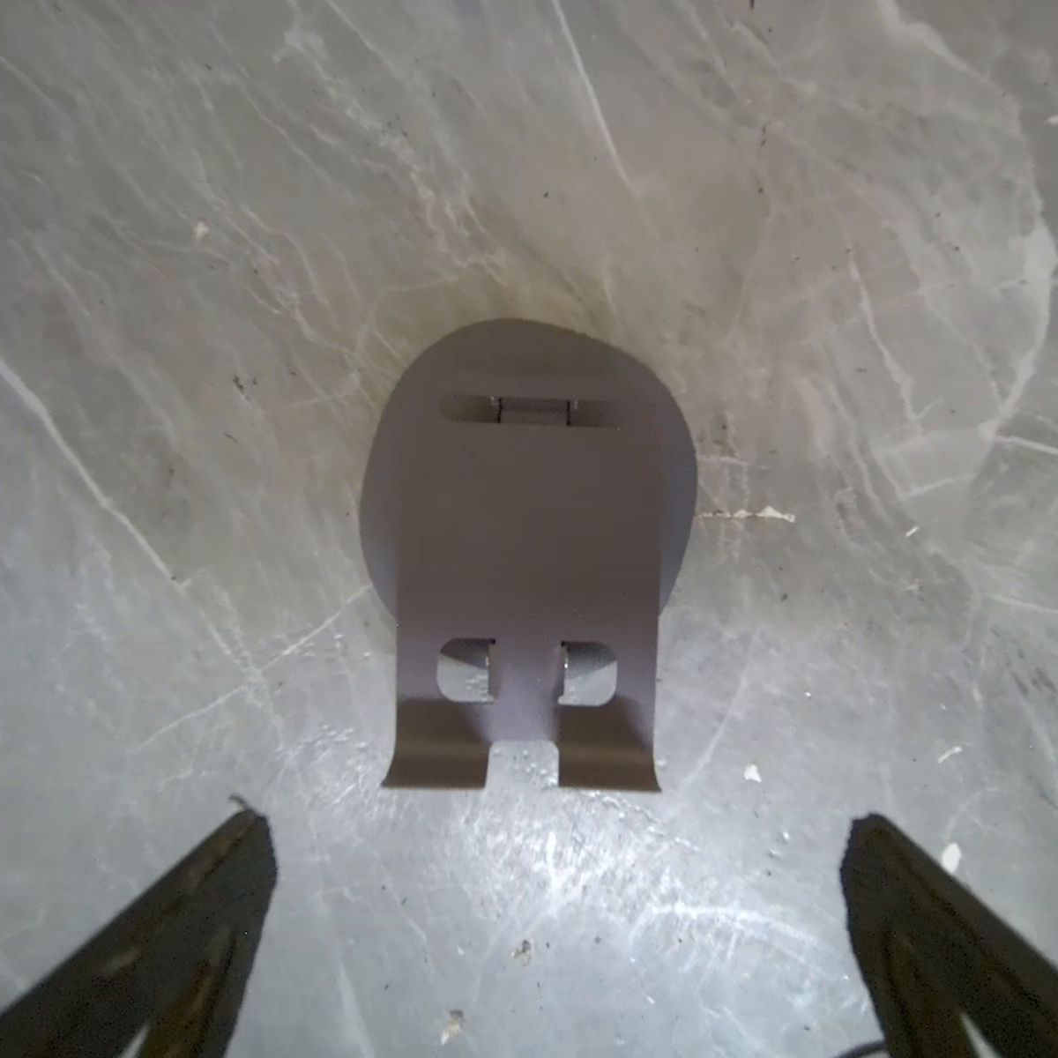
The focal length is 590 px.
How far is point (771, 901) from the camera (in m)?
0.158
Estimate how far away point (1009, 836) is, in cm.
16.0
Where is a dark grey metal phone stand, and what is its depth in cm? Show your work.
Pixel: (528, 494)
Edge pixels: (524, 739), (530, 322)
Apparent size = sqrt((530 - 524)**2 + (739 - 322)**2) = 417 px
True size ~ 9.2 cm
Distance from the camera = focal length * true size / apparent size = 590 * 9.2 / 417 = 13.0 cm
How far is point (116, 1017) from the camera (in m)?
0.067
